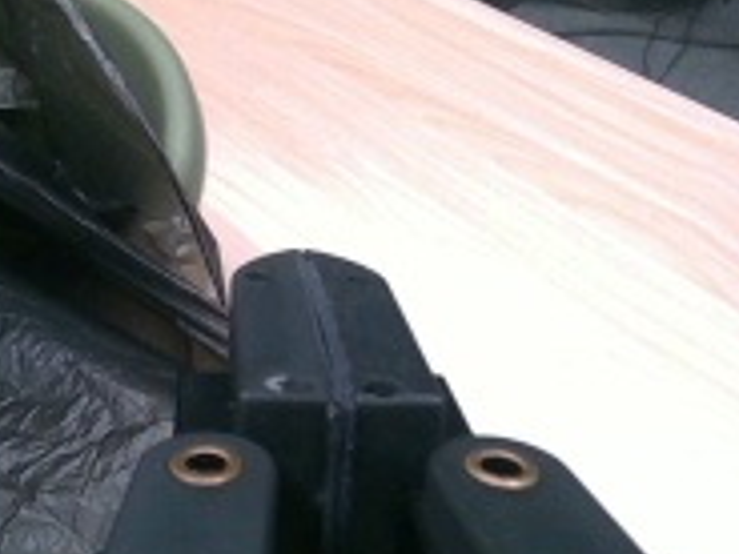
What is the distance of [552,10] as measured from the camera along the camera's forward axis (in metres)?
1.802

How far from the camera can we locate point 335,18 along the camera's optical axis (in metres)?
0.591

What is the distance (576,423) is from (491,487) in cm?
32.5

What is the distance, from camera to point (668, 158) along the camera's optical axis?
49.6 centimetres

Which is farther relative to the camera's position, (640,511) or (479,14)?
(479,14)

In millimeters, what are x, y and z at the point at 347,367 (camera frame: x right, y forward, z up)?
(-2, 86, -9)

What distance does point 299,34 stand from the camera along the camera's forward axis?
57.7 centimetres

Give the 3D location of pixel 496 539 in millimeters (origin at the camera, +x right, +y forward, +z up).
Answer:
(9, 66, -19)

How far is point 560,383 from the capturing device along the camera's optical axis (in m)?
0.399

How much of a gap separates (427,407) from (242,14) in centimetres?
55.8

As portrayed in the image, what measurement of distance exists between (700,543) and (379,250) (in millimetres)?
188

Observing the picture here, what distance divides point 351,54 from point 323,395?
1.659 feet

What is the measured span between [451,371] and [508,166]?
141mm

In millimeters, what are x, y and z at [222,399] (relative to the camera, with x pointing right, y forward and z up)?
(-16, 94, -13)

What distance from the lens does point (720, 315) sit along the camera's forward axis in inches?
16.73

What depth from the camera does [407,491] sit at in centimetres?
8.0

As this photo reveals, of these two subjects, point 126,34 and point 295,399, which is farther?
point 126,34

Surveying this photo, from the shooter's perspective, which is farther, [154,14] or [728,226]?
[154,14]

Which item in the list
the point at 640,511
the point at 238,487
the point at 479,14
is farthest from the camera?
the point at 479,14

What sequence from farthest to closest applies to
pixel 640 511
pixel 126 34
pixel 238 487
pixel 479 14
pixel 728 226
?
pixel 479 14, pixel 728 226, pixel 640 511, pixel 126 34, pixel 238 487

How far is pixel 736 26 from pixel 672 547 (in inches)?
63.88

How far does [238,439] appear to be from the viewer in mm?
75

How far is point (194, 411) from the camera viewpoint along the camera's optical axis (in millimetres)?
93
